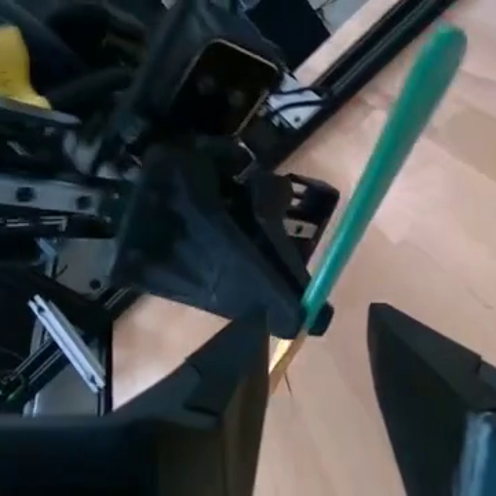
If this photo were printed as a transparency, would the green handle at (440, 57) appear on the right or left when viewed face-up?
right

If a grasp were aimed at the exact centre of this view, on which side of the gripper would the green handle at (440, 57) be, right or left?
right

